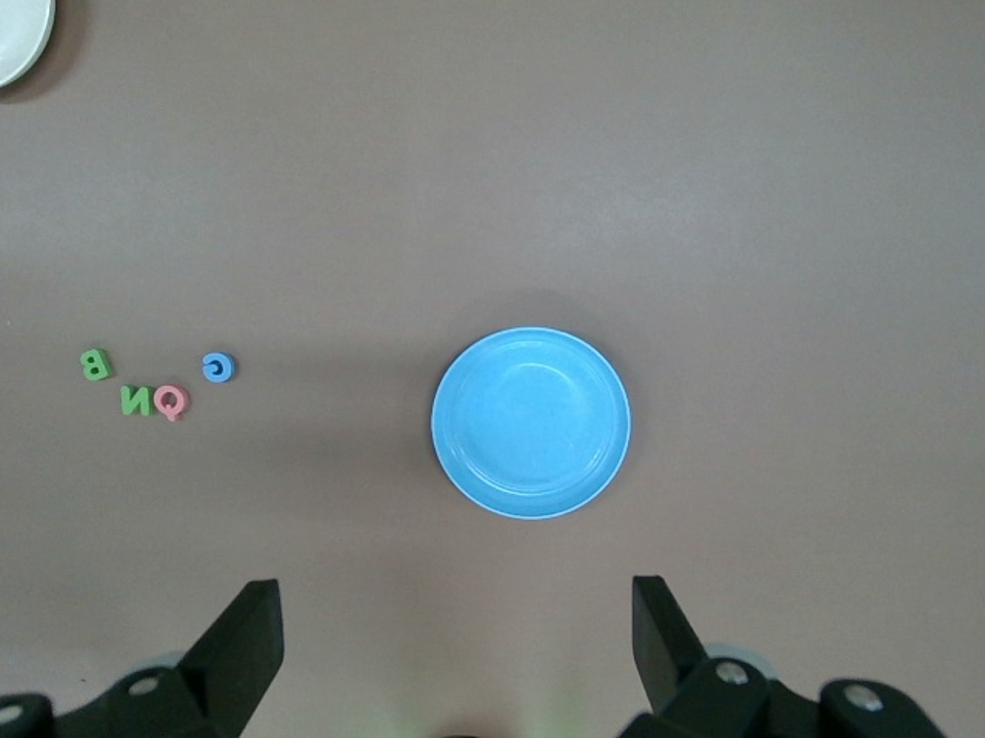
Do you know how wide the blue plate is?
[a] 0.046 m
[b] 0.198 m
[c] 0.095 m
b
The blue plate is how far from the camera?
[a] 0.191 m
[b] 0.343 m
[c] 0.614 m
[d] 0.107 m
c
